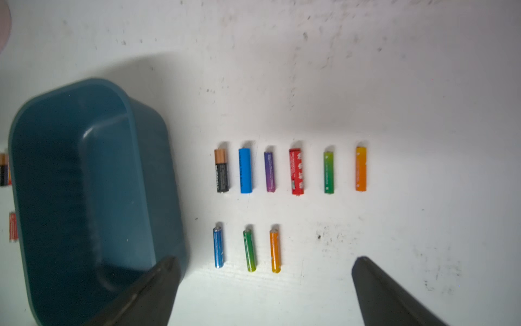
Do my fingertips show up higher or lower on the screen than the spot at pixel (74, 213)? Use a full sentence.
The fingertips are lower in the picture.

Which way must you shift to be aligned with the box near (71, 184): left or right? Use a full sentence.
To line up with the box near (71, 184), the gripper must shift left.

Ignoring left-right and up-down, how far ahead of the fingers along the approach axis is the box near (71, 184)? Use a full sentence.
The forward offset of the box near (71, 184) from the gripper's fingertips along the gripper's axis is 0.136 m.

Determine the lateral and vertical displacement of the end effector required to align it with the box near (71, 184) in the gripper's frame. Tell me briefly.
It's 0.248 m left and 0.041 m down.

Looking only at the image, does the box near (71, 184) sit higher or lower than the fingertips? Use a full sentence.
The box near (71, 184) is higher in the image.

